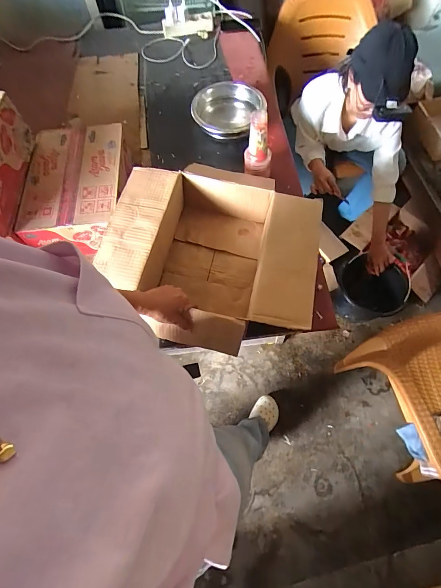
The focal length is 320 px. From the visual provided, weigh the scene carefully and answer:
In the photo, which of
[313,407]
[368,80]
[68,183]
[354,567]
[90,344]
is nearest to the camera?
[90,344]

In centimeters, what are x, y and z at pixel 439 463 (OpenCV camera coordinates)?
(56.2, 43.6, 82.6)

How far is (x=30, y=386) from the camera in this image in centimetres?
20.4

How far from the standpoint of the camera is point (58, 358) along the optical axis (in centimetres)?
22.6

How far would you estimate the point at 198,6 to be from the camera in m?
1.257

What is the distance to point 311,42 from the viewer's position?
4.870 ft

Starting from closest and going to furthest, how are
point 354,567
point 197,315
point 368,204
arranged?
1. point 197,315
2. point 354,567
3. point 368,204

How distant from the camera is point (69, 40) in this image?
115.5cm

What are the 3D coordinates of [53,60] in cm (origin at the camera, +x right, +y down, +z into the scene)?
(-58.1, -81.4, 111.6)

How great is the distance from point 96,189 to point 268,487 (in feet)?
3.858

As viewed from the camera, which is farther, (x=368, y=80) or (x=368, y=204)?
(x=368, y=204)

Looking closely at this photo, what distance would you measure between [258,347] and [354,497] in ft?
2.157

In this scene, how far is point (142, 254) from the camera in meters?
0.687

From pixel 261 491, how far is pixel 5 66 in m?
1.860

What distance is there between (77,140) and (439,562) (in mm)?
1475

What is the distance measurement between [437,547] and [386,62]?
4.530 feet

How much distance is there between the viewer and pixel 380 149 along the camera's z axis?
1127 mm

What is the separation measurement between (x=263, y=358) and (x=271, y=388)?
0.425 ft

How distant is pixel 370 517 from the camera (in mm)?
1166

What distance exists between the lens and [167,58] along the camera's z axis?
1157mm

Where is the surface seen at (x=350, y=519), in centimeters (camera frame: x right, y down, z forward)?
(47.6, 82.4, 117.1)

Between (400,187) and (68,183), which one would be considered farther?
(400,187)

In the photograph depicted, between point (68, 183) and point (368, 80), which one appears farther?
point (368, 80)
